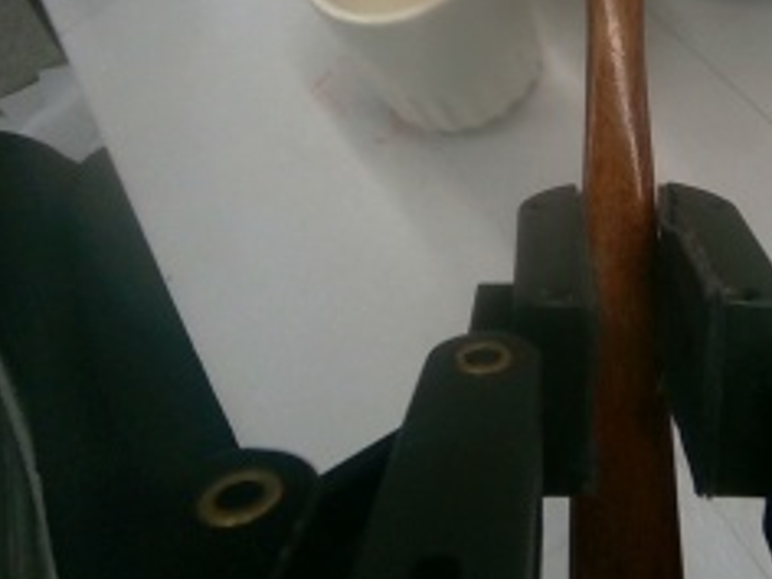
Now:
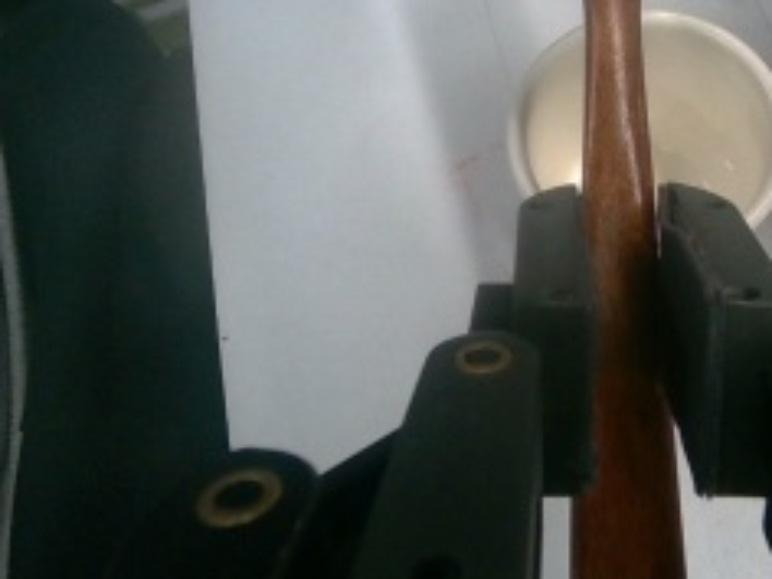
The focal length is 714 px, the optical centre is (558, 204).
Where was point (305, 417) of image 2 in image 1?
[251, 308]
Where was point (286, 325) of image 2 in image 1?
[215, 250]
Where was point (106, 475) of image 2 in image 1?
[123, 481]
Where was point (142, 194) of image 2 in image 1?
[89, 258]
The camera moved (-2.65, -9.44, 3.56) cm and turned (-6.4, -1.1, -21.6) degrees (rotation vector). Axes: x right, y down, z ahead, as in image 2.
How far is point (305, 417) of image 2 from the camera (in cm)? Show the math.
Match in image 1: (251, 308)
Lens distortion: small
Without the rotation = (251, 308) rotated by (6.4, 1.1, 21.6) degrees = (265, 113)
Shift in y = 113 − 417 = -304 px
Pixels from centre = 113 − 204 = -91 px
Depth = (focal length × move down − pixels from centre × move ahead) / shift = (714 × (-9.44) − (-91) × 3.56) / (-304) = (-6740.16 − (-323.96)) / (-304) = -6416.2 / (-304) = 21.1 cm
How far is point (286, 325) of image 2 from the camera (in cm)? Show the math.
Match in image 1: (215, 250)
Lens distortion: small
Without the rotation = (215, 250) rotated by (6.4, 1.1, 21.6) degrees = (250, 45)
Shift in y = 45 − 325 = -280 px
Pixels from centre = 45 − 204 = -159 px
Depth = (focal length × move down − pixels from centre × move ahead) / shift = (714 × (-9.44) − (-159) × 3.56) / (-280) = (-6740.16 − (-566.04)) / (-280) = -6174.12 / (-280) = 22.1 cm
